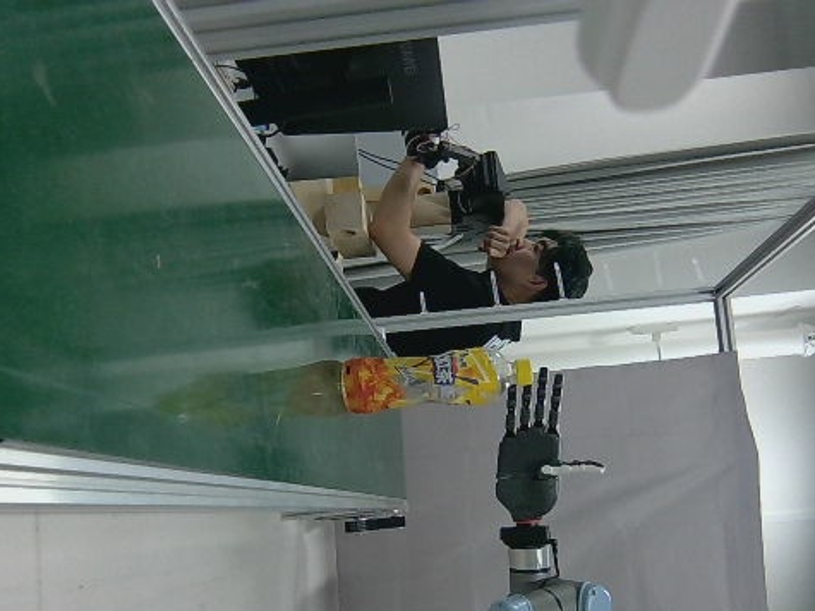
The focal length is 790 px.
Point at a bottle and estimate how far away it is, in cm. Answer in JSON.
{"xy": [462, 376], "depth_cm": 100.8}
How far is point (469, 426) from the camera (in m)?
1.774
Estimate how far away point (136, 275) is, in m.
0.374
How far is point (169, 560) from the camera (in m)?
0.878
